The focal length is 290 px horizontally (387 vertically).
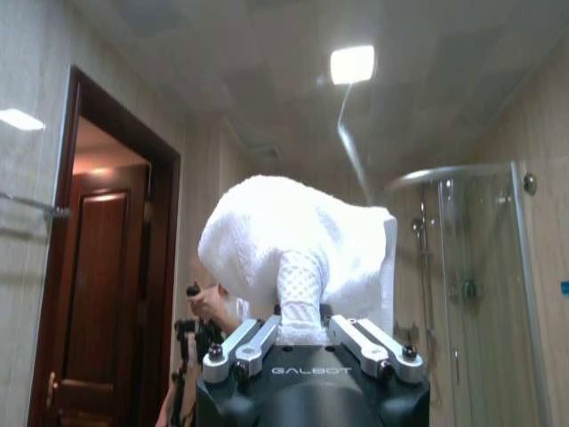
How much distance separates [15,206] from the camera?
96.4cm

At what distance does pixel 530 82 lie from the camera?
1696mm

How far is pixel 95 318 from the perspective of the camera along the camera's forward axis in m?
1.737

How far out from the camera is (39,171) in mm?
1055

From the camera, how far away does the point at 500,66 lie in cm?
162.0

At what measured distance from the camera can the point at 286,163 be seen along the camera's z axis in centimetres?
258.3

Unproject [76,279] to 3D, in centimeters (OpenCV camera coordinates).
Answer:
(-138.1, 31.4, 180.6)

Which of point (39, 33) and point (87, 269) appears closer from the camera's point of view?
point (39, 33)

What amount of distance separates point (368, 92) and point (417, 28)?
443mm

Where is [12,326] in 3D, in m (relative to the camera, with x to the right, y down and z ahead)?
(-0.932, 0.280, 0.938)

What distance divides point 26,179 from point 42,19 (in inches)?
18.62

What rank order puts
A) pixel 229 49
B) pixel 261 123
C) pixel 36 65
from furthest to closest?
pixel 261 123
pixel 229 49
pixel 36 65

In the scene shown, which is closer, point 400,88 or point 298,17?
point 298,17

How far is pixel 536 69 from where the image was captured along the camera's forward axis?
5.383 ft

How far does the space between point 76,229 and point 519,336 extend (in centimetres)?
284.2

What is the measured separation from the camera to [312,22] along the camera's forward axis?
1.358 meters

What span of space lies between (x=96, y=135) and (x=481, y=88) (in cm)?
228.8

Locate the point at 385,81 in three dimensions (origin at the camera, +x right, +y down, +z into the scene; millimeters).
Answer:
(554, -594, 1713)

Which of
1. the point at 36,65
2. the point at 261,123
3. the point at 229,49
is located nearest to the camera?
the point at 36,65

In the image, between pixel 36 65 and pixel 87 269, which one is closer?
pixel 36 65

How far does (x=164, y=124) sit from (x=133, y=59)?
32.7cm

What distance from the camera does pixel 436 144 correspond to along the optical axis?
2.337 metres

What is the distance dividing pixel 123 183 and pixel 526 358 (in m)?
2.616
